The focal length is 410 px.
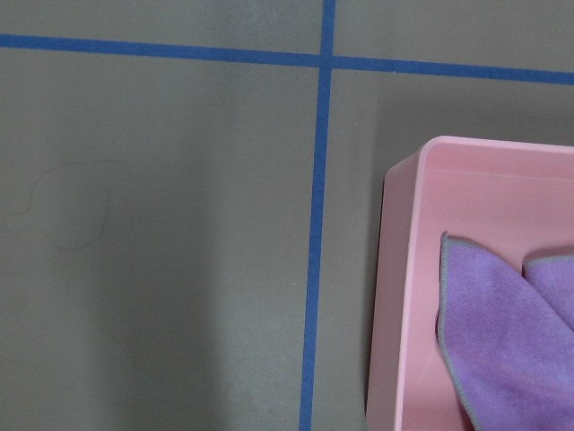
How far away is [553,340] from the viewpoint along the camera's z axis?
296mm

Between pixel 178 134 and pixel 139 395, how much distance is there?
0.215 metres

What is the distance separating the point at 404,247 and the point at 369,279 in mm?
93

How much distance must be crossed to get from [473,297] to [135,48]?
33.2 centimetres

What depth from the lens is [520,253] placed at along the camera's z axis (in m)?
0.346

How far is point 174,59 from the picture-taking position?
12.92 inches

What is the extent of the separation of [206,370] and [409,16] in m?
0.332

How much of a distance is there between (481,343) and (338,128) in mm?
202

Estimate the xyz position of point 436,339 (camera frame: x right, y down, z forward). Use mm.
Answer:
(124, 105, 347)

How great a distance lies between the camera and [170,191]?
1.093 feet

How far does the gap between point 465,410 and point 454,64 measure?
291mm

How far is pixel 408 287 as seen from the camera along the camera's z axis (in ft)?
0.805

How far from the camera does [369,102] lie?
33.7cm

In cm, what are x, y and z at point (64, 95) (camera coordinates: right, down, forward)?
(-17.6, -9.3, 32.6)

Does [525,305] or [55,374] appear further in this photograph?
[55,374]

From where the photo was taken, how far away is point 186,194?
334 millimetres

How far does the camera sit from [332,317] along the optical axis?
344 millimetres

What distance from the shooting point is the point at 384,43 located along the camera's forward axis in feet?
1.100

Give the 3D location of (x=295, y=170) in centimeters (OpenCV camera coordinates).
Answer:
(0.6, -3.6, 33.7)

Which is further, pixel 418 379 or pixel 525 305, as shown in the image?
pixel 418 379
